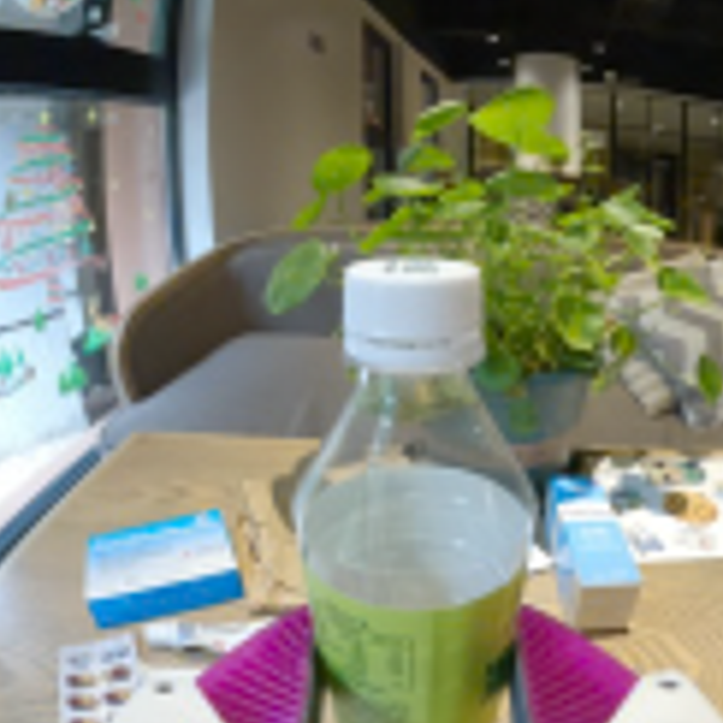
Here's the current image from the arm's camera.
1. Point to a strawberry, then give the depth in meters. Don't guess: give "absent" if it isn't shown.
absent
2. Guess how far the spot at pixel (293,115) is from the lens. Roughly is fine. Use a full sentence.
The depth of the spot at pixel (293,115) is 2.19 m.
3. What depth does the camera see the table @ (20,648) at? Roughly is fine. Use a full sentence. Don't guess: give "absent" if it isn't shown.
The table @ (20,648) lies at roughly 0.24 m from the camera.
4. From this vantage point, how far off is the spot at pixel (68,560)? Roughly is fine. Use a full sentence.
From the viewpoint of this photo, the spot at pixel (68,560) is 0.33 m away.
